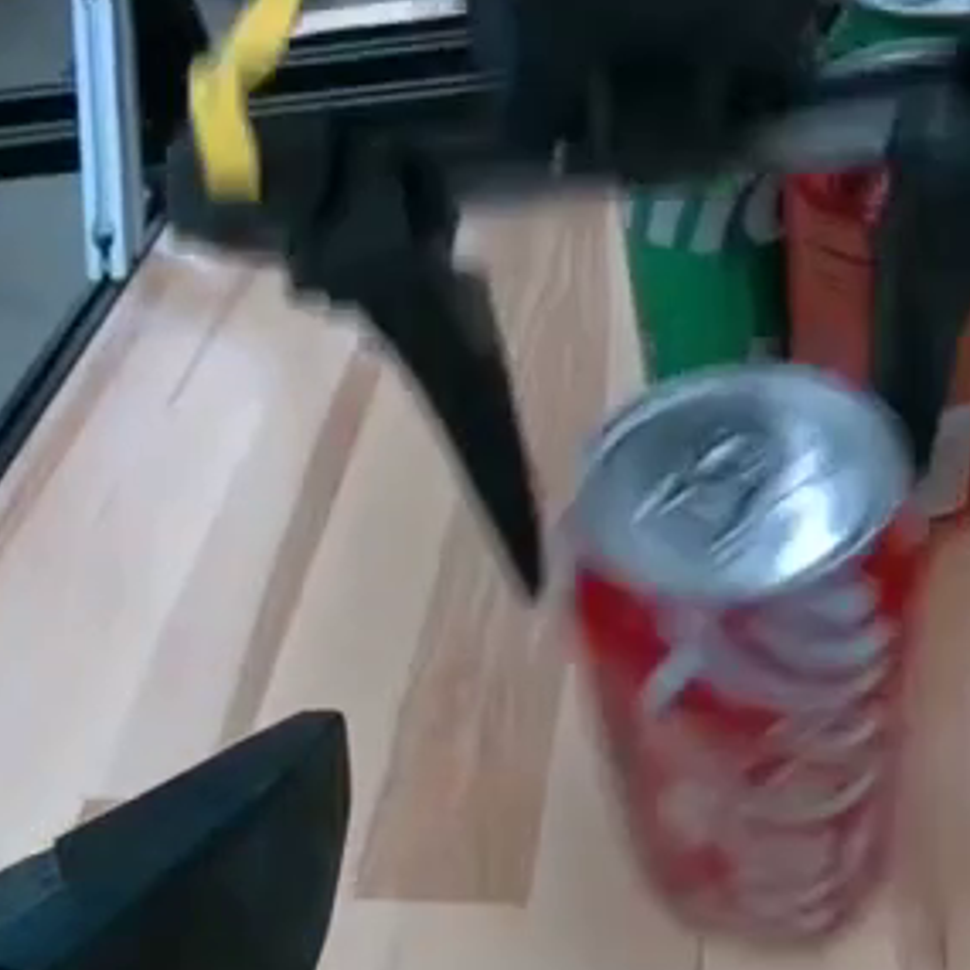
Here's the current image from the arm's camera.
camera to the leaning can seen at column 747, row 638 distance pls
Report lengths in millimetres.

It's about 178 millimetres away.

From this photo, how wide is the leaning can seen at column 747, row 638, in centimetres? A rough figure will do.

About 6 centimetres.

